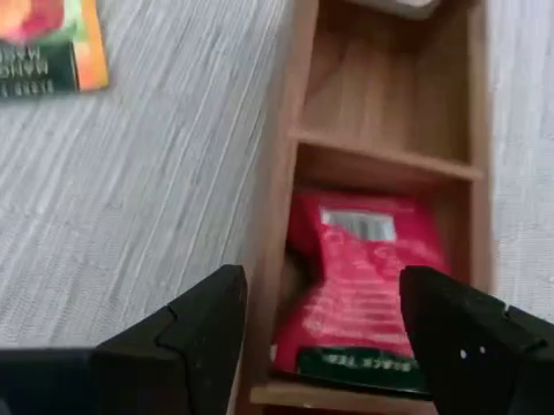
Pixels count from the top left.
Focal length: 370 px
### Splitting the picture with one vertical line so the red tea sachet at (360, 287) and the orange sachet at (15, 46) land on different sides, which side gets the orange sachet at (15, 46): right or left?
left

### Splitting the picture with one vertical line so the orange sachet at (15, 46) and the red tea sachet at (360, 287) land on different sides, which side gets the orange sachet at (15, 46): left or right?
left

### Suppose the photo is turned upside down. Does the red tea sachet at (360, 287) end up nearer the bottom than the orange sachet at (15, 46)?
no

